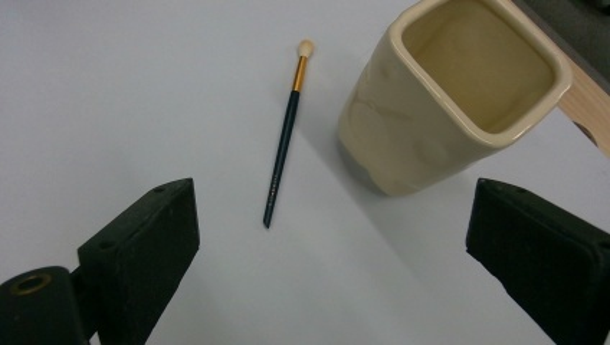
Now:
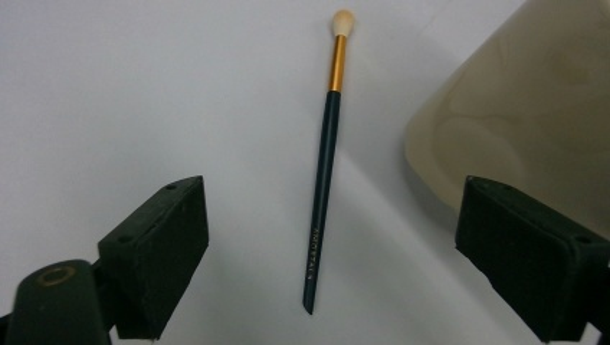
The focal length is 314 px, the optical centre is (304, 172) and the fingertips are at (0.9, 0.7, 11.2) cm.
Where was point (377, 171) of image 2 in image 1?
[320, 144]
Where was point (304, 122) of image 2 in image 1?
[273, 110]
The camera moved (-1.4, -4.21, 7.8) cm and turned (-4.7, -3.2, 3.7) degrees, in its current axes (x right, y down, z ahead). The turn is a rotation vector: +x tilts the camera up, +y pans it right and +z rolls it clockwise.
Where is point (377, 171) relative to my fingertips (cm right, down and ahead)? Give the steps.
Match in image 1: (320, 144)
Lens distortion: small
Corrected for the turn = (320, 144) rotated by (4.7, 3.2, -3.7) degrees = (335, 116)
Parallax in y = 116 - 171 = -55 px
Pixels from centre = 116 - 172 = -56 px
Depth = (focal length * move down - pixels from centre * move ahead) / parallax = (314 * (-4.21) - (-56) * 7.8) / (-55) = (-1321.94 - (-436.8)) / (-55) = -885.14 / (-55) = 16.1 cm
Right of the camera = (x - centre x) * depth / focal length = (377 - 304) * 16.1 / 314 = 3.7 cm
Down from the camera = (y - centre y) * depth / focal length = (171 - 172) * 16.1 / 314 = -0.1 cm
Offset = (right, down, depth) - fingertips = (3.7, -0.1, 16.1) - (0.9, 0.7, 11.2) = (2.8, -0.8, 4.9) cm
Would the fingertips close on that exact spot? no
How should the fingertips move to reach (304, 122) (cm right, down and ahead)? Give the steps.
Match in image 1: (273, 110)
Lens distortion: small
Corrected for the turn = (273, 110) rotated by (4.7, 3.2, -3.7) degrees = (285, 85)
Parallax in y = 85 - 122 = -37 px
Pixels from centre = 85 - 172 = -87 px
Depth = (focal length * move down - pixels from centre * move ahead) / parallax = (314 * (-4.21) - (-87) * 7.8) / (-37) = (-1321.94 - (-678.6)) / (-37) = -643.34 / (-37) = 17.4 cm
Right of the camera = (x - centre x) * depth / focal length = (304 - 304) * 17.4 / 314 = 0.0 cm
Down from the camera = (y - centre y) * depth / focal length = (122 - 172) * 17.4 / 314 = -2.8 cm
Offset = (right, down, depth) - fingertips = (0.0, -2.8, 17.4) - (0.9, 0.7, 11.2) = (-0.9, -3.5, 6.2) cm
Would the fingertips close on that exact spot? no
